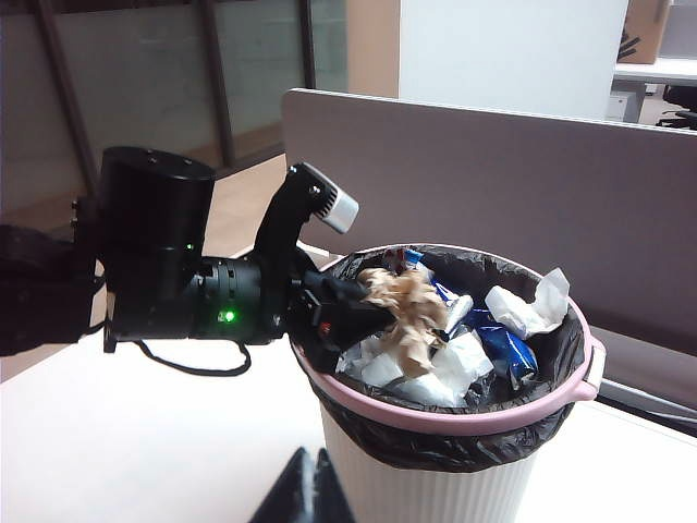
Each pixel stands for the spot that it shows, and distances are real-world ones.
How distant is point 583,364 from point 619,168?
0.39m

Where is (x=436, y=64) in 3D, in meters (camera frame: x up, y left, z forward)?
(0.816, -0.341, 2.080)

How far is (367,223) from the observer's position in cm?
93.7

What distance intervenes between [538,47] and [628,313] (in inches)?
68.51

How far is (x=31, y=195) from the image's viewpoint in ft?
8.62

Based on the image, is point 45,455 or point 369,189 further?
point 369,189

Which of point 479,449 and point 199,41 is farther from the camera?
point 199,41

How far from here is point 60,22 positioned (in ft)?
8.44

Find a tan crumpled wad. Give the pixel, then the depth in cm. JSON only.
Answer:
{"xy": [407, 312], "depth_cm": 41.5}

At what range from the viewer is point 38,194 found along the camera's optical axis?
266.1 cm

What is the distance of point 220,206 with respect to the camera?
3.28 meters

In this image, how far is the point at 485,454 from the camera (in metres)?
0.33

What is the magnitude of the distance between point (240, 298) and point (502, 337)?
222 mm

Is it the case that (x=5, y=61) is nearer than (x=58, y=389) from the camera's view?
No

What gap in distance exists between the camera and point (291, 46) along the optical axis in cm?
420.4

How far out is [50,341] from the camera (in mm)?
277

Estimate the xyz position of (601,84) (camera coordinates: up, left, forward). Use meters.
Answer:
(0.797, -1.122, 2.261)

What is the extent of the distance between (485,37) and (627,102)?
1.35m
